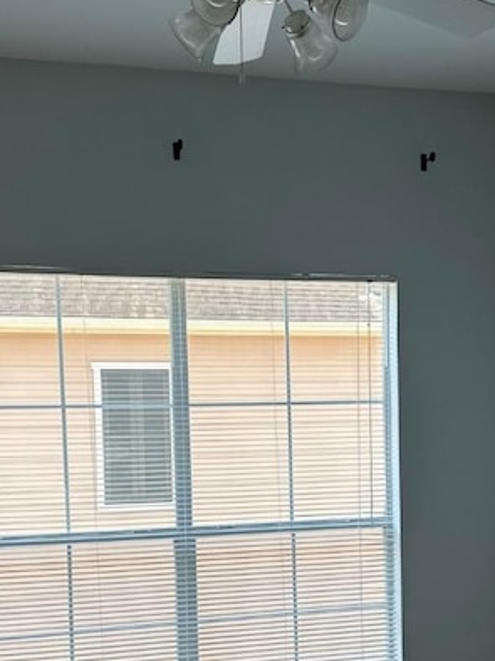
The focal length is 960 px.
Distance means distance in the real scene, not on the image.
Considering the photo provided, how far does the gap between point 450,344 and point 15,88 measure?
1952mm

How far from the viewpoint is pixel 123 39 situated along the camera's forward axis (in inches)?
140

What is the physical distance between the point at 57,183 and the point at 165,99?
20.7 inches

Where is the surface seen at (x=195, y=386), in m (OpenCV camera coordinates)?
(-0.20, 0.23, 3.82)

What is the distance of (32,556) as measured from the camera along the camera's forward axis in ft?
11.9

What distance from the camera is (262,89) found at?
13.0ft

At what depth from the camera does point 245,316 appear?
389 centimetres

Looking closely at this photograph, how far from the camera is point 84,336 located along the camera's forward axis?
148 inches

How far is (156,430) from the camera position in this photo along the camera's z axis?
3780mm

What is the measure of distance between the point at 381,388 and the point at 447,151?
3.37 feet

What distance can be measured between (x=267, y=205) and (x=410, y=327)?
0.77 metres

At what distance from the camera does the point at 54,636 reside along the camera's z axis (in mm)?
3611

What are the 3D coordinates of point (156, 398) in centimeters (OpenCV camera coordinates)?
(-35, 27, 378)

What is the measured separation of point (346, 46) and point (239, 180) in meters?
0.65

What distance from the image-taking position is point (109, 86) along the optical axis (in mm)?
3843

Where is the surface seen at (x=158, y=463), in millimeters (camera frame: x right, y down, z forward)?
(-346, 527, 3773)

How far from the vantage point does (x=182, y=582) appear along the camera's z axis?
374 cm

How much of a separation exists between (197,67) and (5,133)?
0.75 meters
